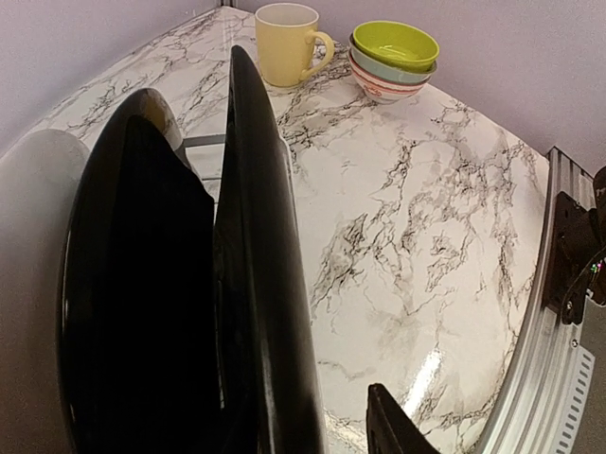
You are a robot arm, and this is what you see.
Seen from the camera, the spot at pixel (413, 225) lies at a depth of 33 centimeters.
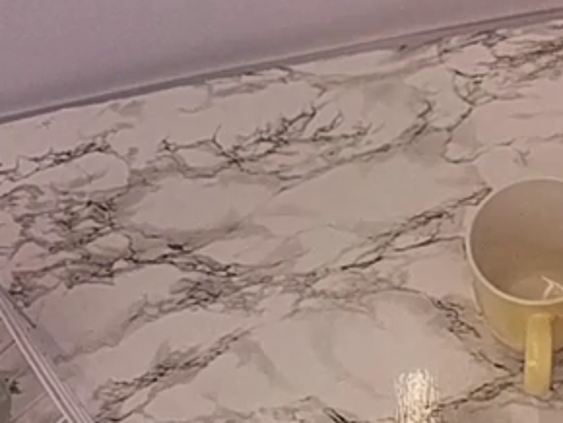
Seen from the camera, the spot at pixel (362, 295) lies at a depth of 47 centimeters.
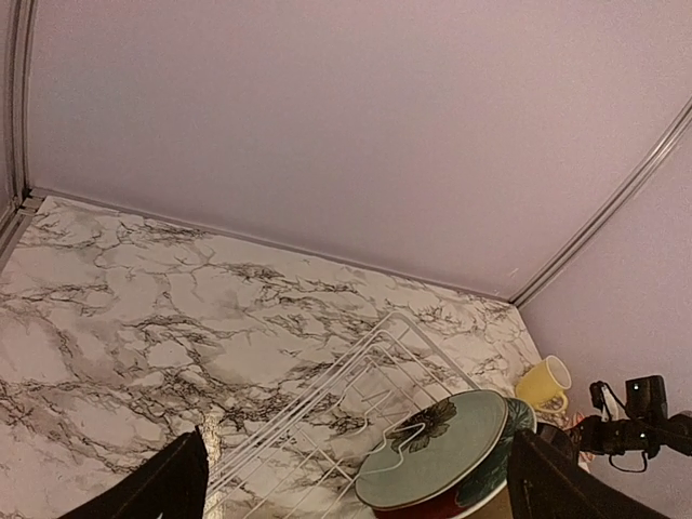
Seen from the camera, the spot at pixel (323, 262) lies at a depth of 68 centimeters.
